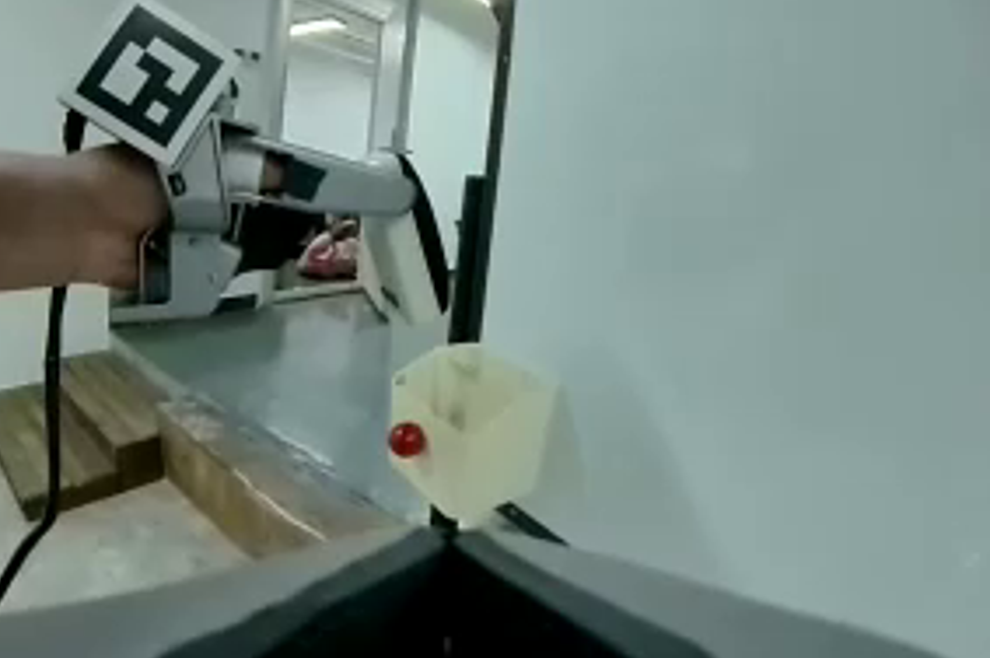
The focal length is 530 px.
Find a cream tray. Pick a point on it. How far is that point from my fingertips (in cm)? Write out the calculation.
Where the fingertips would meet: pixel (418, 519), depth: about 10.7 cm
Cream tray: pixel (484, 425), depth: about 39.7 cm
Forward = object depth - fingertip depth = 39.7 - 10.7 = 29.0 cm
Right of the fingertips: about 3.3 cm
Down from the fingertips: about 6.6 cm
Straight-line distance = sqrt(forward^2 + right^2 + down^2) = sqrt(29.0^2 + 3.3^2 + 6.6^2) = 29.9 cm
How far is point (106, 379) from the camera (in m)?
2.088
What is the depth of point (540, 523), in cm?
46.1
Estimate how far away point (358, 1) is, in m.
3.401
